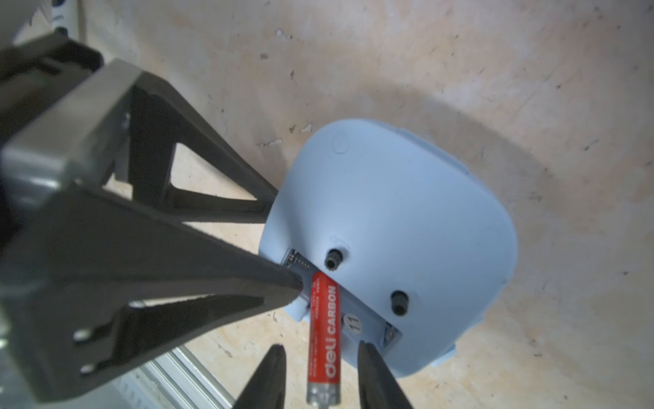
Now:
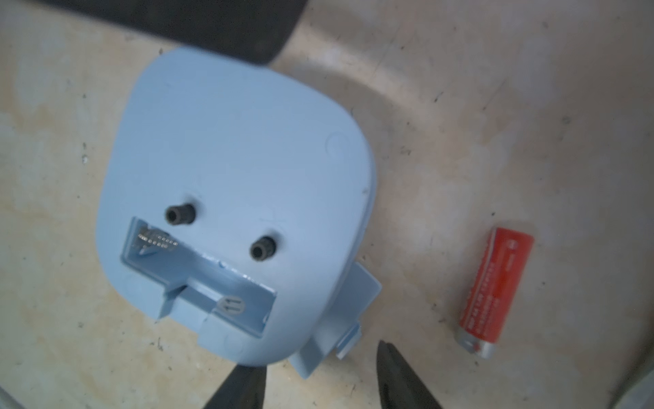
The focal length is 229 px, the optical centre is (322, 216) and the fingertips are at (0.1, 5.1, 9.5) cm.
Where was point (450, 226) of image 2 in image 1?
[570, 276]
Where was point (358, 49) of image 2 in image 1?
[503, 84]
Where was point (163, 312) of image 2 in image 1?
[301, 317]
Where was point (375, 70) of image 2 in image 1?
[519, 109]
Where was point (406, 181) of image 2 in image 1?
[530, 226]
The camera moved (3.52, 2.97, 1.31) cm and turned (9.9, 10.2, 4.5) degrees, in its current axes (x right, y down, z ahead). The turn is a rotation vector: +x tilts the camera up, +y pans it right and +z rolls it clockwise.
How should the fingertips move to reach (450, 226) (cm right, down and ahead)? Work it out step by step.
Match in image 1: (570, 276)
Lens distortion: small
With the camera's turn undone = (570, 276) rotated by (-9.9, -10.2, -4.5) degrees = (509, 291)
Parallax in y = 291 - 226 = 65 px
Pixels from centre = 291 - 216 = 75 px
Depth = (focal length × move down - pixels from centre × move ahead) / parallax = (229 × 2.97 - 75 × 1.31) / 65 = (680.13 - 98.25) / 65 = 581.88 / 65 = 9.0 cm
Right of the camera = (x - centre x) × depth / focal length = (450 - 322) × 9.0 / 229 = 5.0 cm
Down from the camera = (y - centre y) × depth / focal length = (226 - 216) × 9.0 / 229 = 0.4 cm
From the fingertips = (right, down, depth) - fingertips = (5.0, 0.4, 9.0) - (0.1, 5.1, 9.5) = (4.9, -4.7, -0.5) cm
Would closing now pinch that exact spot? no
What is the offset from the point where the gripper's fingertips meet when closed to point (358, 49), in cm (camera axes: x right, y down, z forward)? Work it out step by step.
Match in image 1: (503, 84)
Lens distortion: small
With the camera's turn undone = (503, 84) rotated by (-9.9, -10.2, -4.5) degrees = (427, 133)
Parallax in y = 133 - 49 = 84 px
Pixels from centre = 133 - 216 = -83 px
Depth = (focal length × move down - pixels from centre × move ahead) / parallax = (229 × 2.97 - (-83) × 1.31) / 84 = (680.13 - (-108.73)) / 84 = 788.86 / 84 = 9.4 cm
Right of the camera ≈ 1.5 cm
Down from the camera ≈ -6.4 cm
From the fingertips = (right, down, depth) - fingertips = (1.5, -6.4, 9.4) - (0.1, 5.1, 9.5) = (1.4, -11.5, -0.1) cm
Would closing now pinch that exact spot? no
